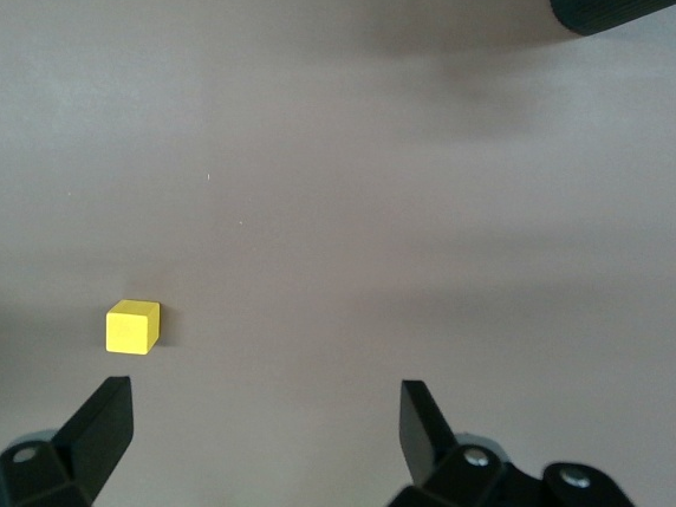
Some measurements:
side shift to align with the block seen at <134, 320> (centimetres; positive means right): -18.1
forward distance from fingertips along the gripper's pointing direction to the block seen at <134, 320> (centimetres): 36.2
